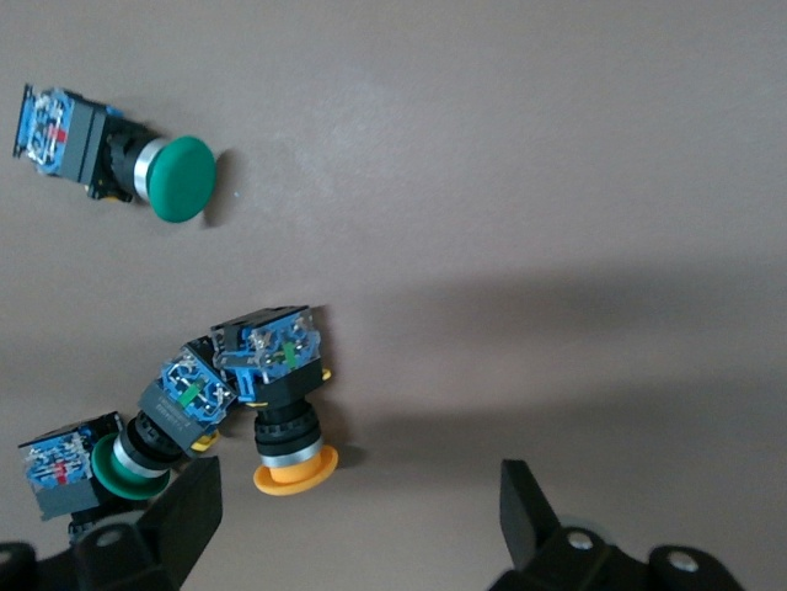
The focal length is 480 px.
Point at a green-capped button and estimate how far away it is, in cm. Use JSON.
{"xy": [181, 172], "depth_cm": 20.2}
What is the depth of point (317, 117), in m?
0.217
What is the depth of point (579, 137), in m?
0.203
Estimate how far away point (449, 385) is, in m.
0.225
